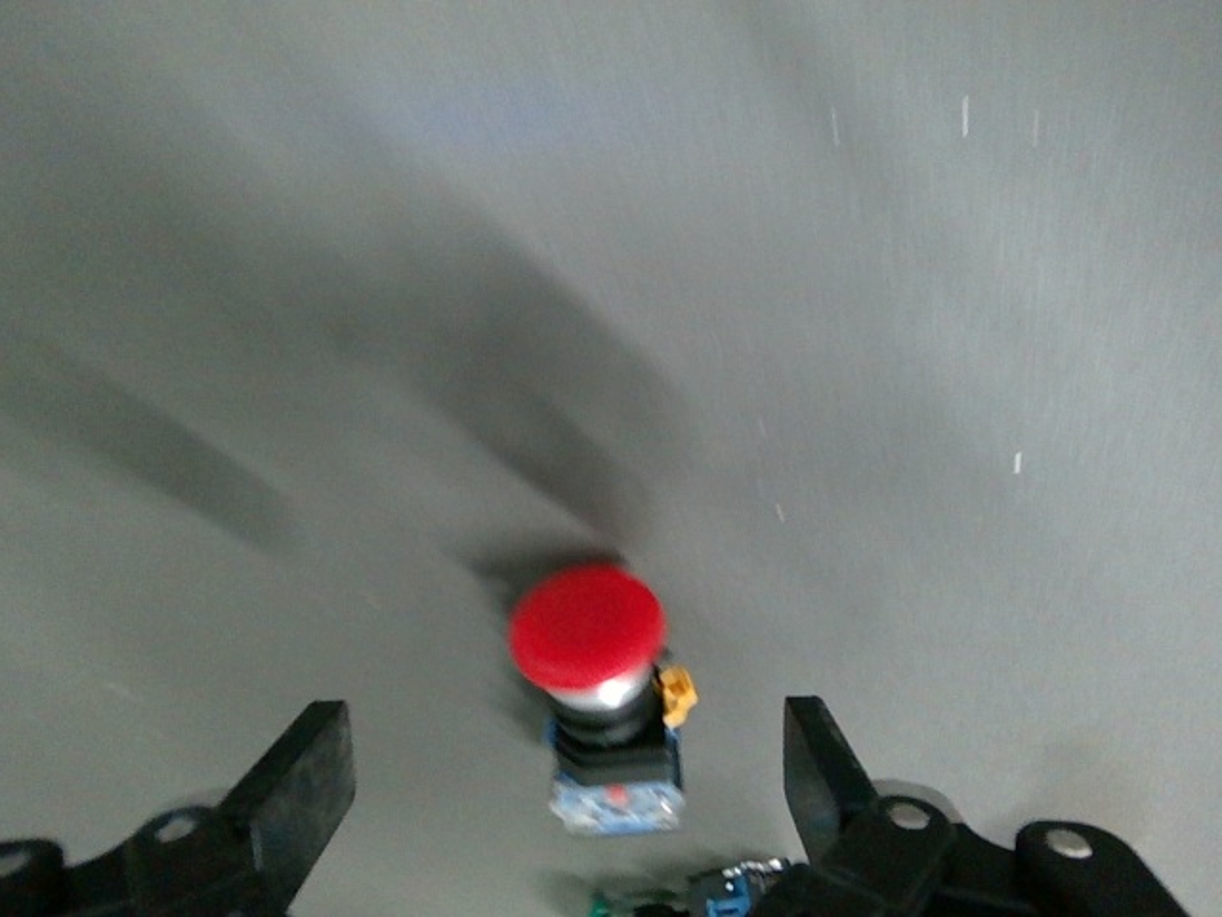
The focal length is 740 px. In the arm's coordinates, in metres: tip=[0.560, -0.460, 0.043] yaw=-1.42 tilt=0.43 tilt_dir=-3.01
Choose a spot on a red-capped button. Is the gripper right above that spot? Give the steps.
Red-capped button: pixel (587, 625)
Where the gripper would land: (573, 698)
Error right in the image ≈ 0.003 m
Error up in the image ≈ 0.013 m
Image right, in the arm's axes = (cos(yaw), sin(yaw)) = (cos(-1.42), sin(-1.42)) = (0.150, -0.989)
Image up, in the arm's axes = (-sin(yaw), cos(yaw)) = (0.989, 0.150)
Move = error right × image right + error up × image up = 0.003 × (0.150, -0.989) + 0.013 × (0.989, 0.150) = (0.013, -0.001) m
New position = tip + move = (0.560, -0.460) + (0.013, -0.001) = (0.573, -0.461) m
Length of the move = √(0.013² + (-0.001)²) = 0.013 m
Lined up (within 0.02 m)? 0.013 < 0.02, so yes
